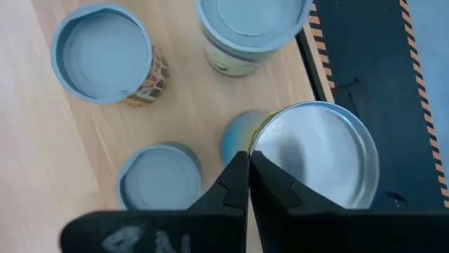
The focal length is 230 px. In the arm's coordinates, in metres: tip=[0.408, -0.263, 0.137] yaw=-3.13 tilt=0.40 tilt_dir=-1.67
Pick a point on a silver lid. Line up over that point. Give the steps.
Silver lid: pixel (316, 154)
Going straight down, the gripper lands at: (231, 149)
Error right in the image ≈ 0.036 m
Error up in the image ≈ 0.004 m
Image right, in the arm's axes = (cos(yaw), sin(yaw)) = (cos(-3.13), sin(-3.13)) = (-1.000, -0.012)
Image up, in the arm's axes = (-sin(yaw), cos(yaw)) = (0.012, -1.000)
Move = error right · image right + error up · image up = 0.036 · (-1.000, -0.012) + 0.004 · (0.012, -1.000) = (-0.036, -0.004) m
New position = tip + move = (0.408, -0.263) + (-0.036, -0.004) = (0.372, -0.267) m
Distance to move = √((-0.036)² + (-0.004)²) = 0.036 m
Lined up before moving (within 0.02 m)? 0.036 ≥ 0.02, so no
